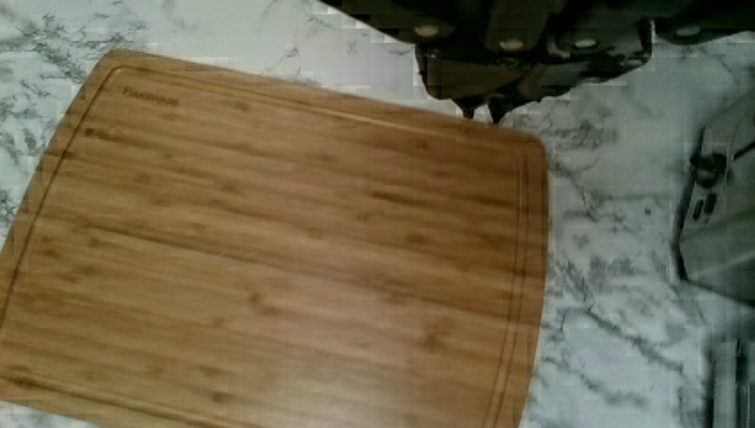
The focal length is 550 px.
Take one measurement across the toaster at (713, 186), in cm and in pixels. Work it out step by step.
Actual size ≈ 15.0 cm
Edges: (713, 115), (713, 291)
Size in the image = 291 - 115 = 176 px
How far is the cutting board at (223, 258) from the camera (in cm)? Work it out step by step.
Actual size ≈ 41.9 cm
Edges: (17, 218), (537, 321)
Size in the image = sqrt((537 - 17)^2 + (321 - 218)^2) = 530 px
Depth = focal length * actual size / size in the image = 550 * 41.9 / 530 = 43.5 cm
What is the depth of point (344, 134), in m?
0.467
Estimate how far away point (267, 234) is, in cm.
43.9
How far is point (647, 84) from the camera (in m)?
0.509
